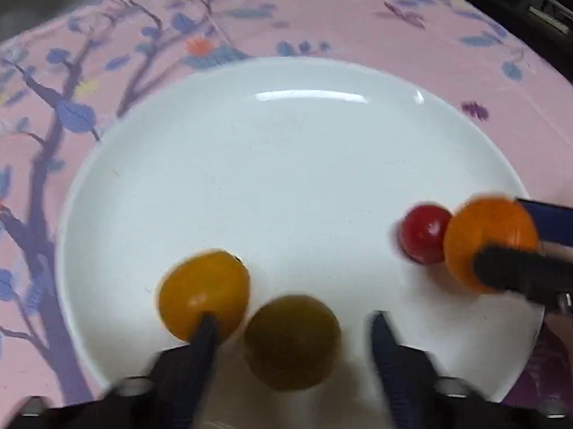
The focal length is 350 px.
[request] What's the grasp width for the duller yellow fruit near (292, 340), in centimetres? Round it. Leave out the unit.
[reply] 4
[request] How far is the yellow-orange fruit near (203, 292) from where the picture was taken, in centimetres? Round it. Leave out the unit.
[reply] 13
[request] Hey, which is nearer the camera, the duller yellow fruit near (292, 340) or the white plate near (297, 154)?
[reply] duller yellow fruit
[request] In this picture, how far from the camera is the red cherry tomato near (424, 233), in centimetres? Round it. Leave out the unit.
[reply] 16
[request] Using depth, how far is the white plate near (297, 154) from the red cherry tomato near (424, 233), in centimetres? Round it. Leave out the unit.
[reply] 10
